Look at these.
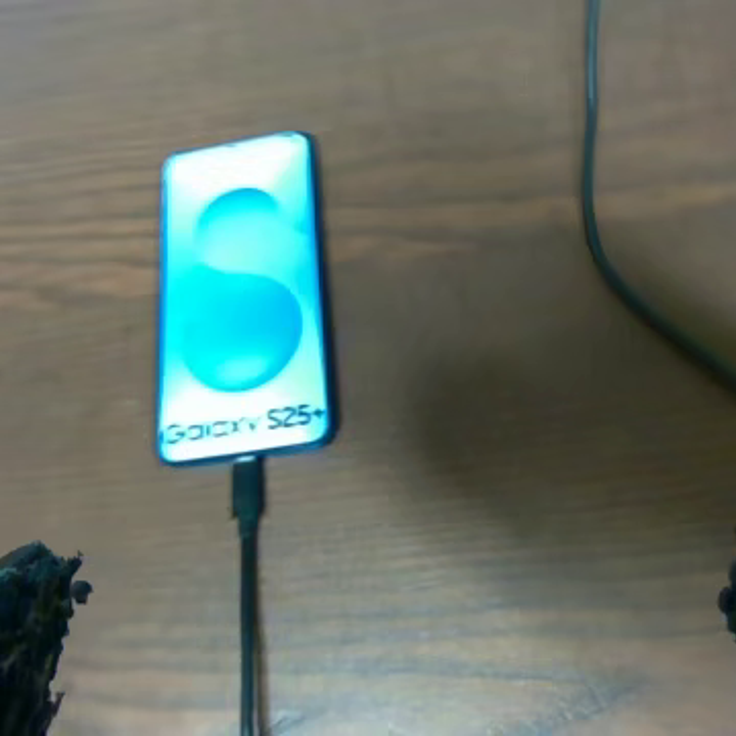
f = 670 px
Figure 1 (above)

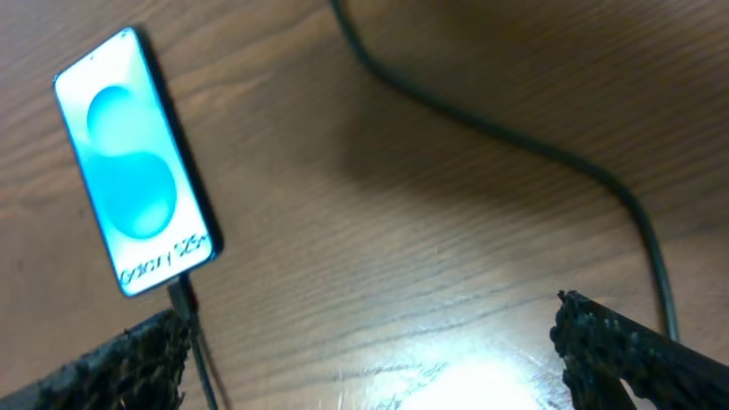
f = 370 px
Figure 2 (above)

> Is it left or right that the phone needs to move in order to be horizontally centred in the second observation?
right
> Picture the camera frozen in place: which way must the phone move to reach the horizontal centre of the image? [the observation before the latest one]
right
